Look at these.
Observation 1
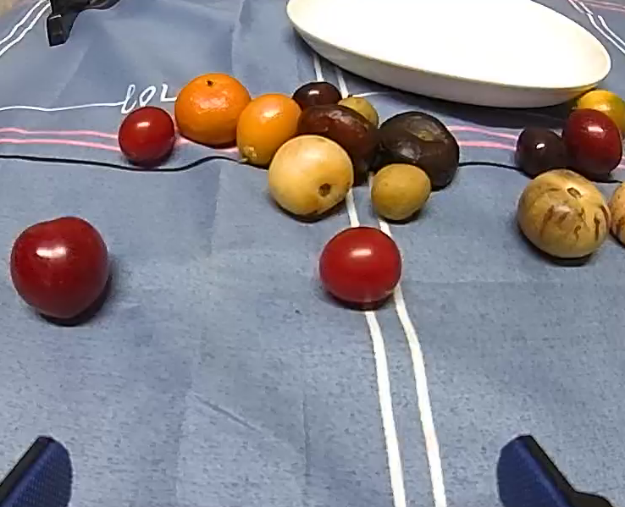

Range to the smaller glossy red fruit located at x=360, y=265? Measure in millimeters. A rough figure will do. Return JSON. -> {"estimate_mm": 195}
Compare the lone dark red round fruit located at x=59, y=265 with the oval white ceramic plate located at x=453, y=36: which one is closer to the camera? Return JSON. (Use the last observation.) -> {"estimate": "lone dark red round fruit"}
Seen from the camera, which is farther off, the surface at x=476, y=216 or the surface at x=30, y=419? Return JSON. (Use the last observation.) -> {"estimate": "surface at x=476, y=216"}
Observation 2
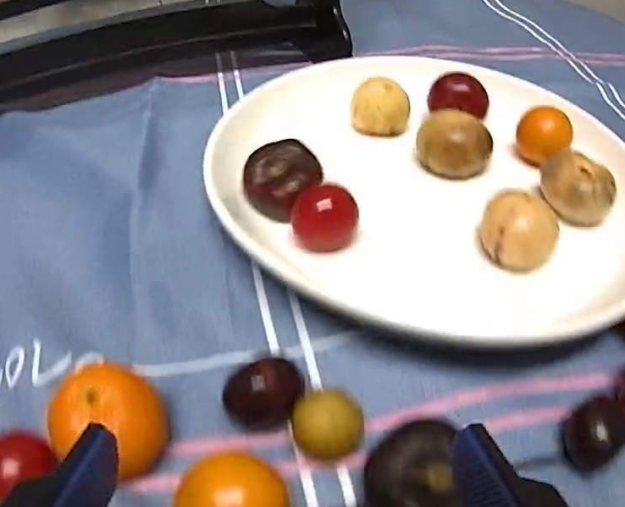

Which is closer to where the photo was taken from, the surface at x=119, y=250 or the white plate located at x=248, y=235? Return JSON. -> {"estimate": "white plate located at x=248, y=235"}
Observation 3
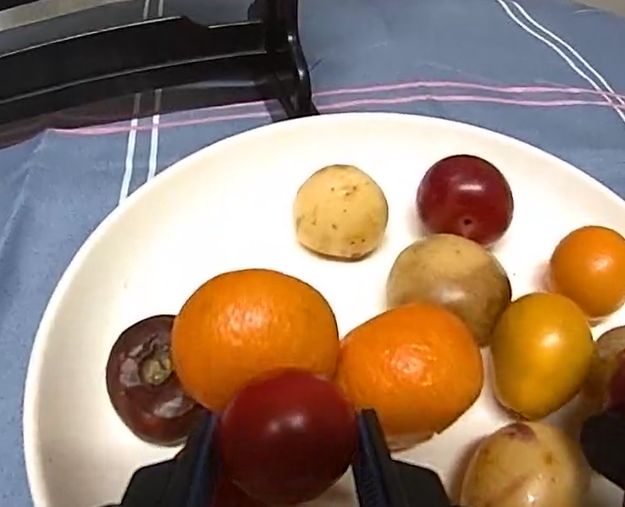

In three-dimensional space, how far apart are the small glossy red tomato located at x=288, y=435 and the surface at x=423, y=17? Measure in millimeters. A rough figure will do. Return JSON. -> {"estimate_mm": 369}
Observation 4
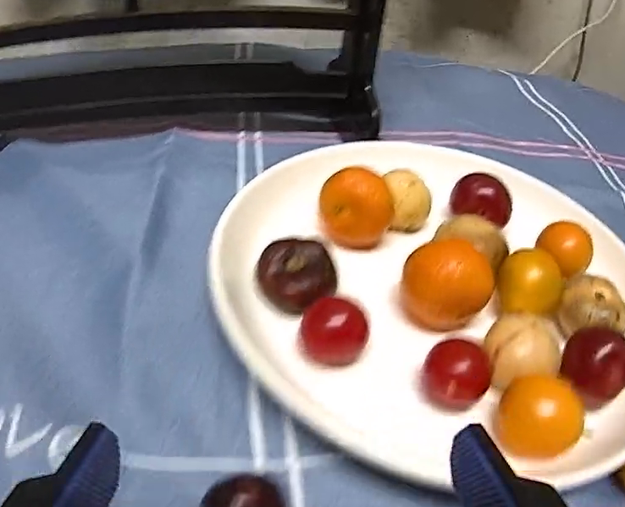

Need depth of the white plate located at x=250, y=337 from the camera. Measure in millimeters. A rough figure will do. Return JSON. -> {"estimate_mm": 216}
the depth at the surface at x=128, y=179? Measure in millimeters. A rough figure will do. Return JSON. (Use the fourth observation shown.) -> {"estimate_mm": 337}
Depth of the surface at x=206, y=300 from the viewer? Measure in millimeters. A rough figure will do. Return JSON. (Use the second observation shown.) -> {"estimate_mm": 230}
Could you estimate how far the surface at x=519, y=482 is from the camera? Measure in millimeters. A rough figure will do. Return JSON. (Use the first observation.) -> {"estimate_mm": 94}
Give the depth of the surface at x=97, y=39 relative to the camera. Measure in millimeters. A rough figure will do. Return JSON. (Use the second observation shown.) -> {"estimate_mm": 357}
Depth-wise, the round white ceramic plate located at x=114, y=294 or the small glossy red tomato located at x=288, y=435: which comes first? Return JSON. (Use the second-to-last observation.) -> {"estimate": "small glossy red tomato"}
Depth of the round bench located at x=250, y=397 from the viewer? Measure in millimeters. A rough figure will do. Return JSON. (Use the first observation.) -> {"estimate_mm": 174}
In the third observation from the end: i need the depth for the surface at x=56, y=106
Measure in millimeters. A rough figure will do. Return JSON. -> {"estimate_mm": 382}
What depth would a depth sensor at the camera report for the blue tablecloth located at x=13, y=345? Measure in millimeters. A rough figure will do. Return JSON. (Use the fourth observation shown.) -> {"estimate_mm": 221}
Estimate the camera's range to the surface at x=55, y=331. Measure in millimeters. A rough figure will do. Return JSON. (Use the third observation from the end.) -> {"estimate_mm": 215}
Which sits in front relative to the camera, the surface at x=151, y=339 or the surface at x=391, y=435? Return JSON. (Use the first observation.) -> {"estimate": "surface at x=391, y=435"}
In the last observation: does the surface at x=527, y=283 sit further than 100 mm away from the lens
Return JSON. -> {"estimate": true}
